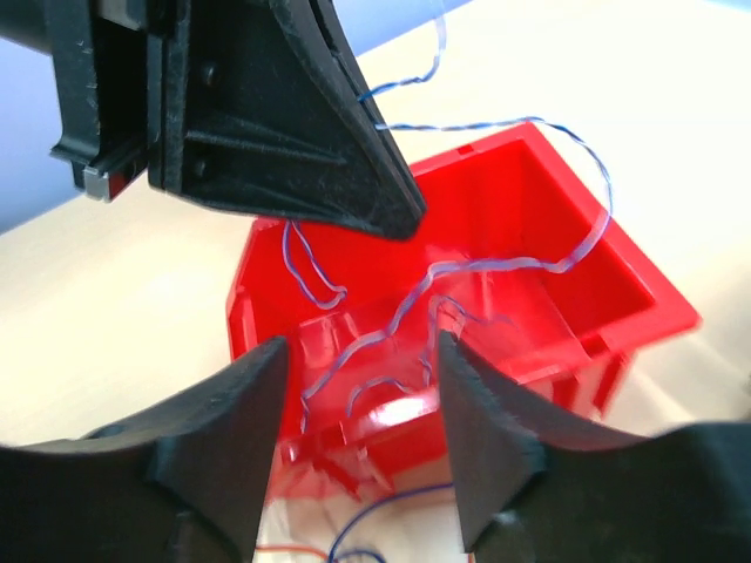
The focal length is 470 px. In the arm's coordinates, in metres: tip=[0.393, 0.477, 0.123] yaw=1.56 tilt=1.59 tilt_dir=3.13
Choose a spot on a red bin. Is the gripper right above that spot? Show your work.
Red bin: at (505, 198)
Where the gripper would land: (406, 451)
Error right in the image ≈ 0.064 m
Error up in the image ≈ 0.103 m
Image right, in the arm's axes = (cos(yaw), sin(yaw)) = (cos(1.56), sin(1.56)) = (0.011, 1.000)
Image up, in the arm's axes = (-sin(yaw), cos(yaw)) = (-1.000, 0.011)
Move = error right · image right + error up · image up = 0.064 · (0.011, 1.000) + 0.103 · (-1.000, 0.011) = (-0.102, 0.065) m
New position = tip + move = (0.393, 0.477) + (-0.102, 0.065) = (0.291, 0.542) m
Length of the move = √((-0.102)² + 0.065²) = 0.121 m
Lined up (within 0.02 m)? 0.121 ≥ 0.02, so no
